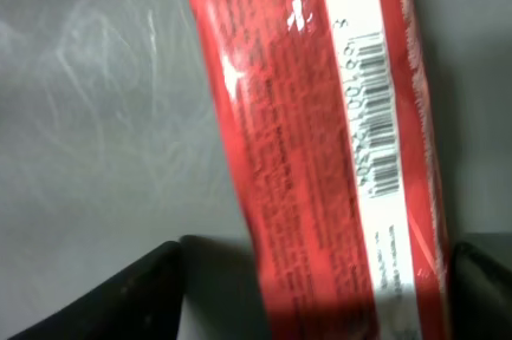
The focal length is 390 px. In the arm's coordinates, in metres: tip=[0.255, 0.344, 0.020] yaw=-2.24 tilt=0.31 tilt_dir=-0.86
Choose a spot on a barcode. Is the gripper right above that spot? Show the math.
Barcode: at (378, 182)
Where the gripper would land: (308, 263)
Error right in the picture: about 0.014 m
Error up in the picture: about 0.025 m
Picture right, in the arm's axes = (cos(yaw), sin(yaw)) = (cos(-2.24), sin(-2.24)) = (-0.620, -0.784)
Picture up, in the arm's axes = (-sin(yaw), cos(yaw)) = (0.784, -0.620)
Move = error right * picture right + error up * picture up = 0.014 * (-0.620, -0.784) + 0.025 * (0.784, -0.620) = (0.011, -0.026) m
Goal = tip + move = (0.255, 0.344) + (0.011, -0.026) = (0.266, 0.318) m
Distance to move = sqrt(0.011^2 + (-0.026)^2) = 0.028 m
Lined up (within 0.02 m)? 0.028 >= 0.02, so no
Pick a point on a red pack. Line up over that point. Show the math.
Red pack: at (303, 10)
Where the gripper would land: (308, 263)
Error right in the picture: about -0.002 m
Error up in the picture: about 0.059 m
Picture right, in the arm's axes = (cos(yaw), sin(yaw)) = (cos(-2.24), sin(-2.24)) = (-0.620, -0.784)
Picture up, in the arm's axes = (-sin(yaw), cos(yaw)) = (0.784, -0.620)
Move = error right * picture right + error up * picture up = -0.002 * (-0.620, -0.784) + 0.059 * (0.784, -0.620) = (0.047, -0.035) m
Goal = tip + move = (0.255, 0.344) + (0.047, -0.035) = (0.302, 0.309) m
Distance to move = sqrt(0.047^2 + (-0.035)^2) = 0.059 m
Lined up already (within 0.02 m)? 0.059 >= 0.02, so no
